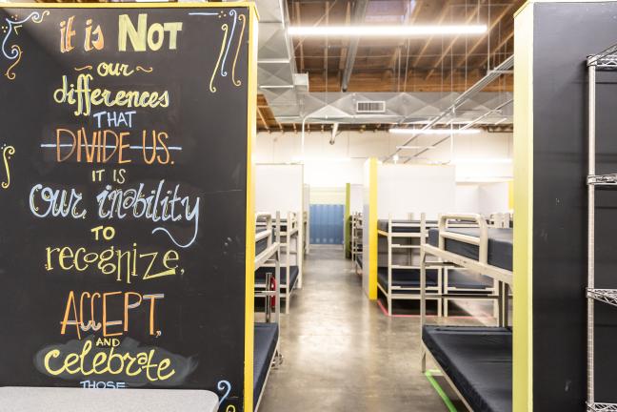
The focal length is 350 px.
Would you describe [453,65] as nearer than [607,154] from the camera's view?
No

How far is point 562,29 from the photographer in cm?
154

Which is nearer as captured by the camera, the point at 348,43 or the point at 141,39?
the point at 141,39

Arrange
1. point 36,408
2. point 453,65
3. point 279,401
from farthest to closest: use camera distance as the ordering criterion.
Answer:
point 453,65 → point 279,401 → point 36,408

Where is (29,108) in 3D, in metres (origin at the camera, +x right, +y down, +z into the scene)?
(-1.33, -0.46, 1.64)

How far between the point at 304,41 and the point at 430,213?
445 cm

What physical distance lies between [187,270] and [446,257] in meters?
2.00

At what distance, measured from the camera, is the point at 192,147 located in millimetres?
1636

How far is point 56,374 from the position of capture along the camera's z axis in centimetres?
163

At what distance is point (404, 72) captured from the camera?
30.3ft

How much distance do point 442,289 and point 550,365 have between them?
11.3 feet

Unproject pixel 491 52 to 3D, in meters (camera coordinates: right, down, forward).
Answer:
(4.13, -3.45, 7.81)

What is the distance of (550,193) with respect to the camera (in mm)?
1536

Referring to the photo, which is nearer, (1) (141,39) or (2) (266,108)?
(1) (141,39)

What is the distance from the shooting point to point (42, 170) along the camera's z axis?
5.38 ft

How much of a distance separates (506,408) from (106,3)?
280 cm

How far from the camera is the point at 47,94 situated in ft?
5.40

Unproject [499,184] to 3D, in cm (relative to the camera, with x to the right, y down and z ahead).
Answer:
(528, -59, 958)

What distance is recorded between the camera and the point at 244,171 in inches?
64.0

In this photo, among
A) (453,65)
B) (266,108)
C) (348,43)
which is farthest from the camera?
(266,108)

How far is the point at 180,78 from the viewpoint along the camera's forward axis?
5.36ft

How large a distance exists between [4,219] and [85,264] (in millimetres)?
436

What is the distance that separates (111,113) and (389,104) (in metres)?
6.82
